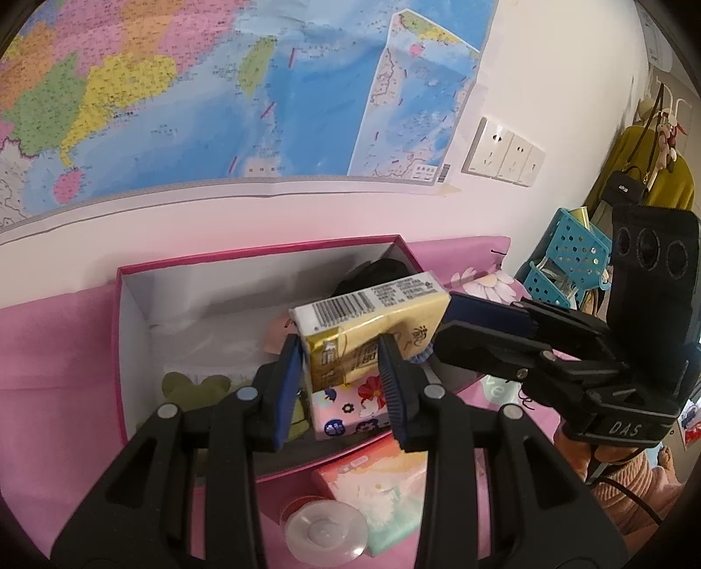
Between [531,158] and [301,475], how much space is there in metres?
0.572

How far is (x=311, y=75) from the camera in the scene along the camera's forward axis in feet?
0.569

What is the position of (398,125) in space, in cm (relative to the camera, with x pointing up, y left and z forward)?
(15.4, -6.1, 24.2)

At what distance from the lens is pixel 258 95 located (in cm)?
16.9

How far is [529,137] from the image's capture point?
1.084 ft

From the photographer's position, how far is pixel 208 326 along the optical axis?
26.0 centimetres

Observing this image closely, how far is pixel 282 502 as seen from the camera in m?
0.165

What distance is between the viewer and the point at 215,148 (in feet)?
0.609

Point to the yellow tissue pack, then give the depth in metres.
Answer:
(372,332), 0.114 metres

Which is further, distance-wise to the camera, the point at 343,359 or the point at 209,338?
the point at 209,338

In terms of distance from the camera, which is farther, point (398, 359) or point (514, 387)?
point (514, 387)

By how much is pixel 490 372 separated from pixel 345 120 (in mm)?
227

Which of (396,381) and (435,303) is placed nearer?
(396,381)

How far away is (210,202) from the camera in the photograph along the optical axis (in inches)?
8.68

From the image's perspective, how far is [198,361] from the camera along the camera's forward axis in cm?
23.3

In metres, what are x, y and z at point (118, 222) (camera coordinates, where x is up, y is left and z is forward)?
(0.049, 0.202, 0.181)

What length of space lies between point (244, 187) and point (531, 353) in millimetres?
243

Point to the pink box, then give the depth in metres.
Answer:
(131, 350), 0.163 metres

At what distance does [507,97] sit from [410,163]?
191 millimetres
